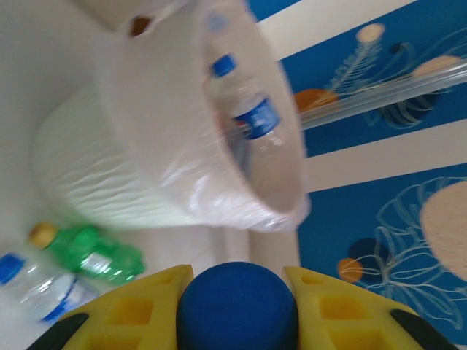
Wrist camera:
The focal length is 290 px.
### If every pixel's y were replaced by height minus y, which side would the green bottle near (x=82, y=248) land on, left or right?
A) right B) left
B)

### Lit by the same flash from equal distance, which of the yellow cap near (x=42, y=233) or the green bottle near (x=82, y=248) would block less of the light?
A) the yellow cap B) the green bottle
A)

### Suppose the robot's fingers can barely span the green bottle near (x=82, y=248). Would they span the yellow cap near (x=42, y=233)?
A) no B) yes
B)

